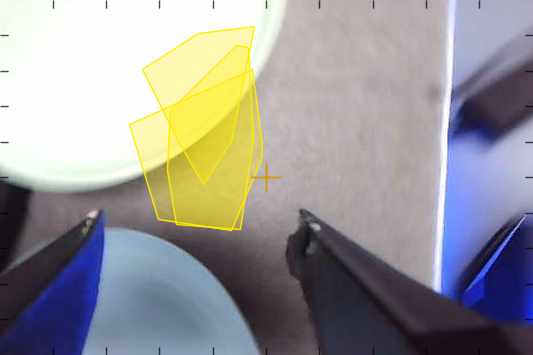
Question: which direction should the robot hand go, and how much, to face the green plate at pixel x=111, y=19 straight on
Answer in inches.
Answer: 2.2 inches to the left, 0.7 inches up

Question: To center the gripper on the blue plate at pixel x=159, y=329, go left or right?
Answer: Left

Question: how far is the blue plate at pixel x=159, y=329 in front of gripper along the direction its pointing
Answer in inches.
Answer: 5.2 inches

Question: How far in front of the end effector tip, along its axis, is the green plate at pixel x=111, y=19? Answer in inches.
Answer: 8.8 inches

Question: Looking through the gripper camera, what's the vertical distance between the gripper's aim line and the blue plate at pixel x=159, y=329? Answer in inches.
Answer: 5.7 inches down

